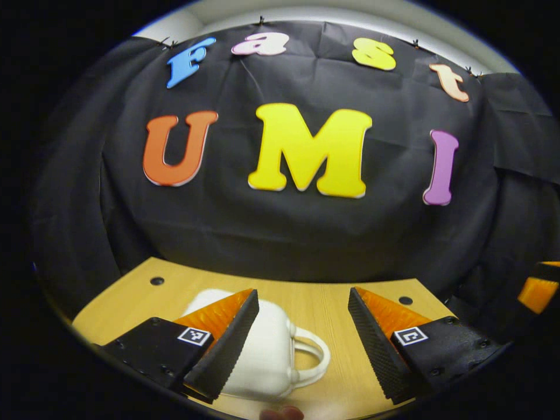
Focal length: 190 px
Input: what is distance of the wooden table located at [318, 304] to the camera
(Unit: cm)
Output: 46.6 centimetres
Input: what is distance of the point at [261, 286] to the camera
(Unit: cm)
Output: 55.0 centimetres
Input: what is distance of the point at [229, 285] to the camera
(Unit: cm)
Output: 54.4 centimetres
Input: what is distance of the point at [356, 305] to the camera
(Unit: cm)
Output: 11.4 centimetres
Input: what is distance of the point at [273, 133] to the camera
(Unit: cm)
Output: 48.0 centimetres
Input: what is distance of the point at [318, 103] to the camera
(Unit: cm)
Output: 45.0 centimetres
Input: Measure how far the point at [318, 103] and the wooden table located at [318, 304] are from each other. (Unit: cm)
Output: 65.9 centimetres
